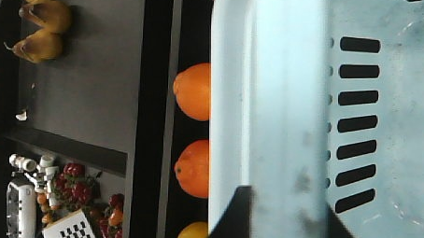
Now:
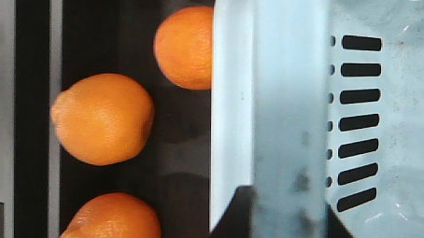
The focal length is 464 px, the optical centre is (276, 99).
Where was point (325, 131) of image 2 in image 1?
moved
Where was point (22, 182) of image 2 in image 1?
[141, 132]
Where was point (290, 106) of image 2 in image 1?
moved
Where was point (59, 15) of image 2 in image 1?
[177, 24]
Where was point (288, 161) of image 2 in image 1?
moved
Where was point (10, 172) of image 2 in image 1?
[134, 125]
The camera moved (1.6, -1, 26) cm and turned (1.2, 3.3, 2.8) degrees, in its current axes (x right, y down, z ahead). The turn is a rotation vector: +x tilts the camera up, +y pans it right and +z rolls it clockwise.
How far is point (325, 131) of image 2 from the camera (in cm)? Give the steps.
In image 1: it moved, so can't triangulate
Depth ≈ 7.5 cm
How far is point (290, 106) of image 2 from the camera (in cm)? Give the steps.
In image 1: it moved, so can't triangulate
Depth ≈ 7.4 cm
